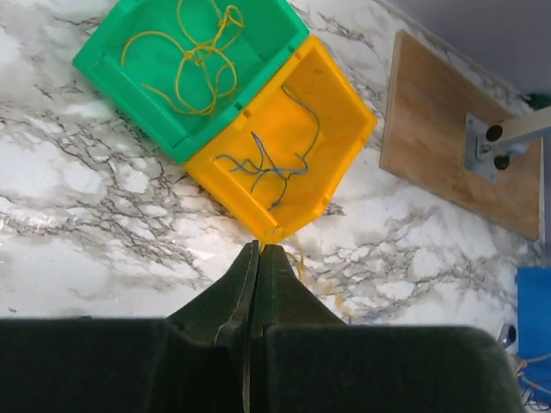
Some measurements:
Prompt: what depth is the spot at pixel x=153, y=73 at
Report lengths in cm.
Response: Its depth is about 38.0 cm.

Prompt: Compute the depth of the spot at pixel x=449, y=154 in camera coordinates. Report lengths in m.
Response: The spot at pixel x=449, y=154 sits about 0.615 m away.

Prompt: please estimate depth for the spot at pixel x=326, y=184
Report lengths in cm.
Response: Roughly 39.1 cm.

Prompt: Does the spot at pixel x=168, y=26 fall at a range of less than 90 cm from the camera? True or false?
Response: True

